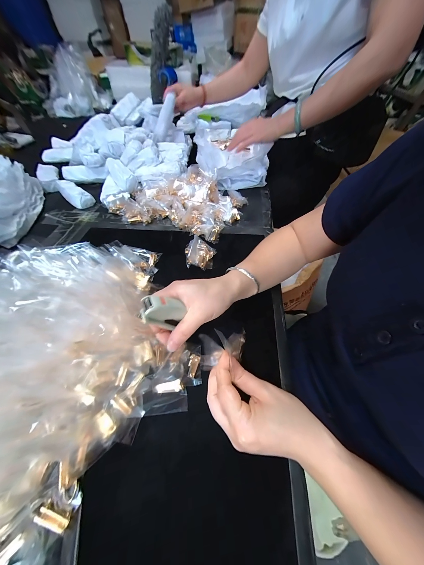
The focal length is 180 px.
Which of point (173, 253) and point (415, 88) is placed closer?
point (173, 253)

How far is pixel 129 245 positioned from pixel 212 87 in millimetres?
642

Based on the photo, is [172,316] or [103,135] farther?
[103,135]

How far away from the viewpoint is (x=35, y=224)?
0.466 m

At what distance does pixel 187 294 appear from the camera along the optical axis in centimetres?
23.0

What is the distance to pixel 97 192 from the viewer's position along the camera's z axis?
55.6 centimetres

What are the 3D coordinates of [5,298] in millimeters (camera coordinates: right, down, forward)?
(-312, 25, 273)

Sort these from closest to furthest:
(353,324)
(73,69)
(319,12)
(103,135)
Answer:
(353,324), (319,12), (103,135), (73,69)

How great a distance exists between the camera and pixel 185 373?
0.257m

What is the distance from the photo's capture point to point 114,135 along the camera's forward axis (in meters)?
0.589

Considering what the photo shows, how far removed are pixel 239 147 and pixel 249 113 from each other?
49.5cm

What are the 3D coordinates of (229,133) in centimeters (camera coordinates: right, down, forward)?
(7.5, -64.9, 78.8)

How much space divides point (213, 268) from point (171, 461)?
0.997 feet

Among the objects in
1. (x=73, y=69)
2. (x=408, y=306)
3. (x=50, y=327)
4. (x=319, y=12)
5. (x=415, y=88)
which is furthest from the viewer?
(x=415, y=88)

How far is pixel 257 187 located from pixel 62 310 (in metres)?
0.588

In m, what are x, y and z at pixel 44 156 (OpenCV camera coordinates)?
(-0.613, -0.461, 0.662)

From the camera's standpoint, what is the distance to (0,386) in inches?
8.01

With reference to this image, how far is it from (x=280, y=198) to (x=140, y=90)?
117.1 cm

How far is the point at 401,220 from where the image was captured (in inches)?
6.60

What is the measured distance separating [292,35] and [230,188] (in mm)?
367

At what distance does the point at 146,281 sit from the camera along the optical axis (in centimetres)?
35.4

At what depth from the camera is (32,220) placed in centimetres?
45.9
